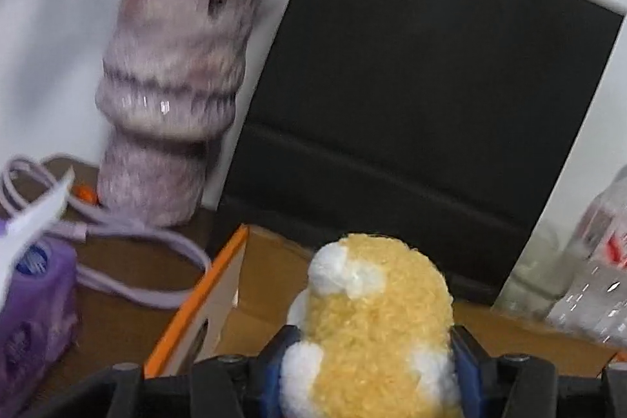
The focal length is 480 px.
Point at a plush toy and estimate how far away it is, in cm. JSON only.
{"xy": [366, 384], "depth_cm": 11.9}
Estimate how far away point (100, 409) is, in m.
0.081
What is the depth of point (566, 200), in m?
0.513
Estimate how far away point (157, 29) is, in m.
0.330
